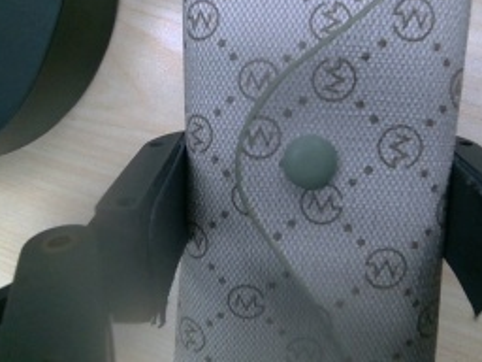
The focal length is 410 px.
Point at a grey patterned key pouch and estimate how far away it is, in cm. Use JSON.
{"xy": [326, 44], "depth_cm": 7.6}
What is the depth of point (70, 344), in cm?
4.7
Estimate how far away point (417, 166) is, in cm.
7.8
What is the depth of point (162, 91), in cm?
15.3
